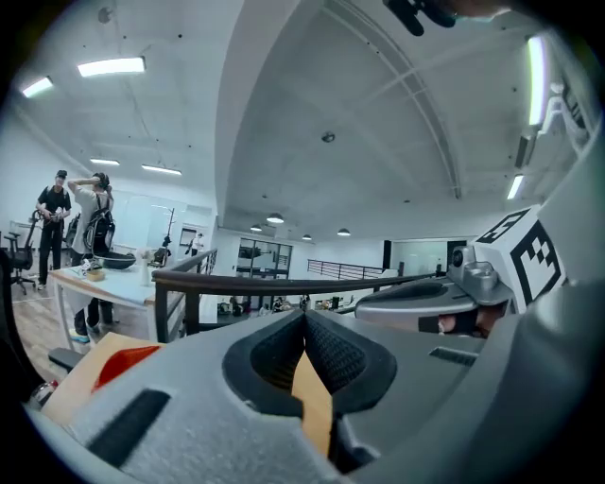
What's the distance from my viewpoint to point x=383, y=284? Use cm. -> roughly 126 cm
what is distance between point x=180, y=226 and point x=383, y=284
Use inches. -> roughly 209 in
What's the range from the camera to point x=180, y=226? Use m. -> roughly 3.69 m
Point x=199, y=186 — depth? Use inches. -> roughly 155 in
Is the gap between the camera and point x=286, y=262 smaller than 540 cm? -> no
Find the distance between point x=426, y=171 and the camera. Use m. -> roughly 2.67 m
